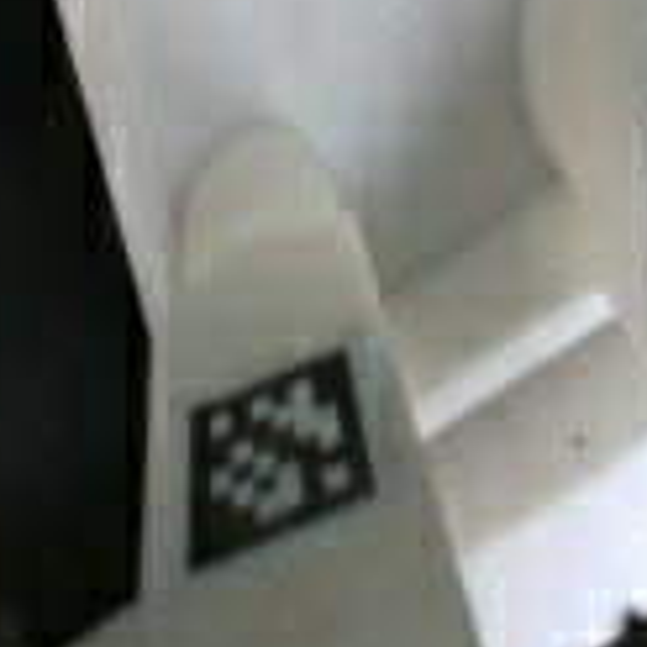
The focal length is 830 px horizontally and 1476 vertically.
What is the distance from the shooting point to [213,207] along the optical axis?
0.463ft

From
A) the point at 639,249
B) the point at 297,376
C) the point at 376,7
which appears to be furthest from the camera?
the point at 376,7

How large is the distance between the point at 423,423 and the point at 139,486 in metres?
0.059

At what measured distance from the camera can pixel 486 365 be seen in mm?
142

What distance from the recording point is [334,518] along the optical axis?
0.086 meters

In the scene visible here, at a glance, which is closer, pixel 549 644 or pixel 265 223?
pixel 265 223

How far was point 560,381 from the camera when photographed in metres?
0.164

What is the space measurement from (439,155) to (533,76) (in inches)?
0.73

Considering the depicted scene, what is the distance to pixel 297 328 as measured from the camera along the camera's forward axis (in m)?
0.110

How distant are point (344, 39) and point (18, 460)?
3.08 inches

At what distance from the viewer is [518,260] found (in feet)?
0.506

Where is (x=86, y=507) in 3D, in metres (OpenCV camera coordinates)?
(-0.047, 0.021, 0.165)

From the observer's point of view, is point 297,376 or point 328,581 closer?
point 328,581

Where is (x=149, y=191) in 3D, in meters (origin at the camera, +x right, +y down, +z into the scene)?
(-0.029, -0.012, 0.134)

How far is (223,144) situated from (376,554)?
79 mm

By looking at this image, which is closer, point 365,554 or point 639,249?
point 365,554

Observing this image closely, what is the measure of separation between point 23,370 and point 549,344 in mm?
96

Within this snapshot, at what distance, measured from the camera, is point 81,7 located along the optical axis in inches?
4.62

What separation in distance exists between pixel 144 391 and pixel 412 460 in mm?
84

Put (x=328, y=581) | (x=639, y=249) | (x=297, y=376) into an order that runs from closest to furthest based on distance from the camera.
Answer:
(x=328, y=581), (x=297, y=376), (x=639, y=249)

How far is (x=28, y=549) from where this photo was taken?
165 millimetres

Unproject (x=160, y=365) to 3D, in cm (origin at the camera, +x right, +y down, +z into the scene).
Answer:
(-2.2, 0.3, 11.3)

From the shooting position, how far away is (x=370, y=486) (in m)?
0.088
